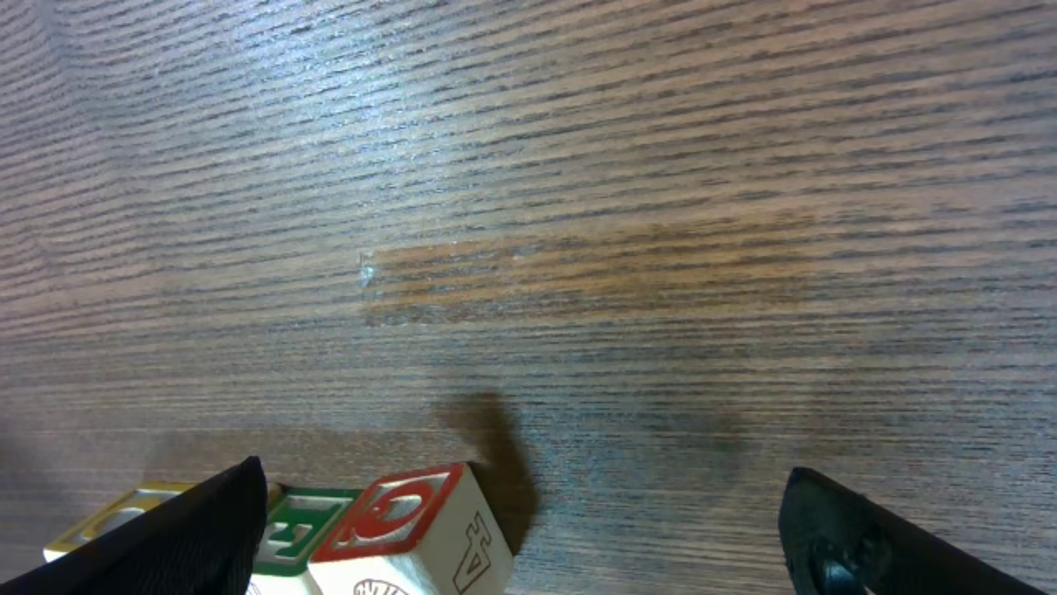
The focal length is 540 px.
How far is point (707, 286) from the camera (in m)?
0.099
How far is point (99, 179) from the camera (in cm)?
13.3
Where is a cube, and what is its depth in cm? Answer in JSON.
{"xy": [417, 544], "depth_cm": 10.5}
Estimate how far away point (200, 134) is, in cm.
12.0
